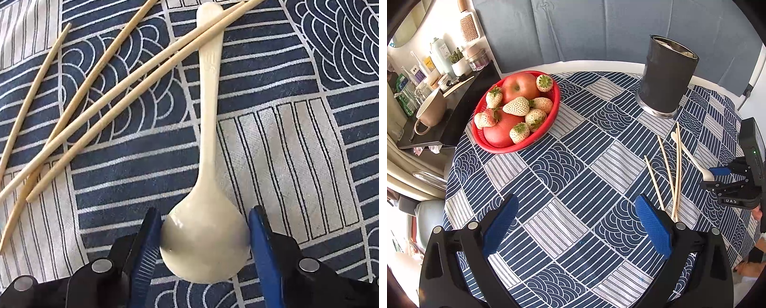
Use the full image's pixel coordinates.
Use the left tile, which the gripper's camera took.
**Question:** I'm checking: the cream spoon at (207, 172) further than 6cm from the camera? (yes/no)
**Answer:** Yes

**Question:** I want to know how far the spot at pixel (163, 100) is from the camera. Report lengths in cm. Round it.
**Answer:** Around 14cm

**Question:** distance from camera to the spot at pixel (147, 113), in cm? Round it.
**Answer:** Around 14cm

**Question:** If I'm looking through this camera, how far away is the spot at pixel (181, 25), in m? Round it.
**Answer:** Around 0.15m

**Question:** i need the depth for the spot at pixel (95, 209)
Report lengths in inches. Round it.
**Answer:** Around 5in

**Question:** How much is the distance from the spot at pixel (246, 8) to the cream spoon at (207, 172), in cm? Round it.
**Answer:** Around 10cm

